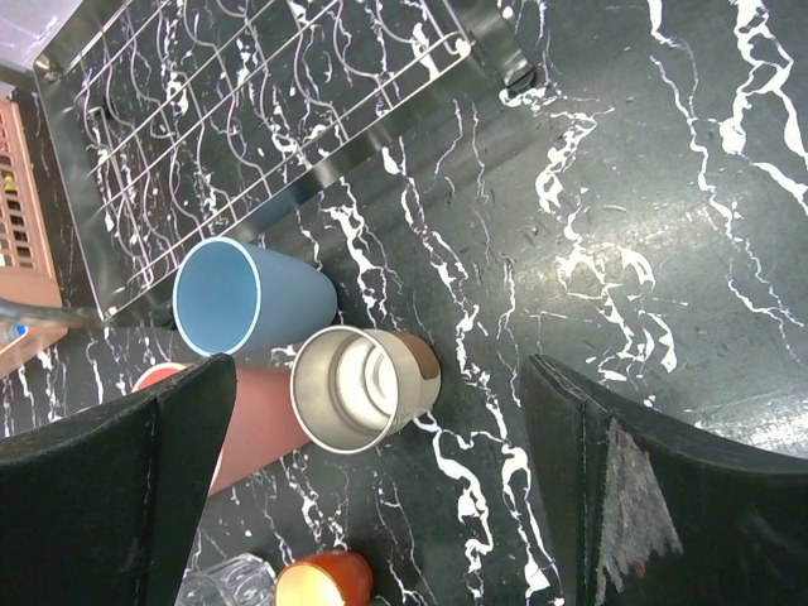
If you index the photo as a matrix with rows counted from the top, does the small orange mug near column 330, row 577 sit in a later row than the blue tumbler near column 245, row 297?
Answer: Yes.
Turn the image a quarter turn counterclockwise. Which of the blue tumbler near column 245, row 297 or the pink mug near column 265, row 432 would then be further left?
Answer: The blue tumbler.
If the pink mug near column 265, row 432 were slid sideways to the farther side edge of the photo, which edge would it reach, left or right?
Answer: Right.
